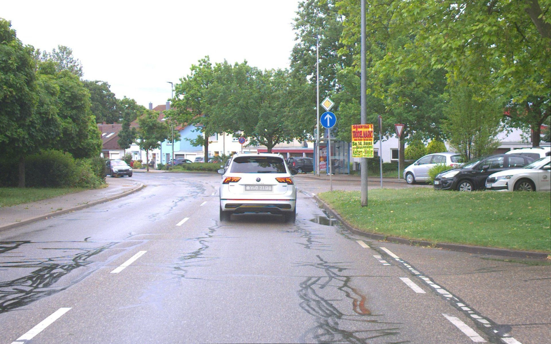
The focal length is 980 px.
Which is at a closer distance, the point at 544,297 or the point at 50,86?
the point at 544,297

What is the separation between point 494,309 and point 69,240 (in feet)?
33.3

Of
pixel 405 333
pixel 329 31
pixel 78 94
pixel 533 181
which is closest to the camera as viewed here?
pixel 405 333

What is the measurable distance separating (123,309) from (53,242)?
27.5ft

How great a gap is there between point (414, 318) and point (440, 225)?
9.88 m

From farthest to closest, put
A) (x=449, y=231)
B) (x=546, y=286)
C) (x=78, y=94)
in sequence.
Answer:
(x=78, y=94), (x=449, y=231), (x=546, y=286)

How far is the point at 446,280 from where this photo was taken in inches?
503

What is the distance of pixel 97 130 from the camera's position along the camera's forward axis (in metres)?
47.8

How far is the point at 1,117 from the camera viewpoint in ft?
87.7

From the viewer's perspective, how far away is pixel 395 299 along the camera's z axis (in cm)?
1111

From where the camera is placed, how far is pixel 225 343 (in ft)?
27.1

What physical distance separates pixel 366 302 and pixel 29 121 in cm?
1937

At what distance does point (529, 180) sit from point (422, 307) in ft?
72.8

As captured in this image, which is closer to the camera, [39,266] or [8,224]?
[39,266]

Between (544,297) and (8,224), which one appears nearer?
(544,297)

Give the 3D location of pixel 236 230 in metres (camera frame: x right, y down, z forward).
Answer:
(-0.79, 1.30, 20.57)

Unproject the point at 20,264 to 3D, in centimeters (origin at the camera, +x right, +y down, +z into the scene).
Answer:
(-378, 143, 1469)

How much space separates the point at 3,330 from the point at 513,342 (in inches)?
181

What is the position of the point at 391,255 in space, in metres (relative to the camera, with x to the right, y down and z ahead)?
(1.94, 1.42, 16.20)

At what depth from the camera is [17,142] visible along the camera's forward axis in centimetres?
3334

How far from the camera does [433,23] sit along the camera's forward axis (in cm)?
2768

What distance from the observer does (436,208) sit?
910 inches

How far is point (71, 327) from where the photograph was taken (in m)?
8.93
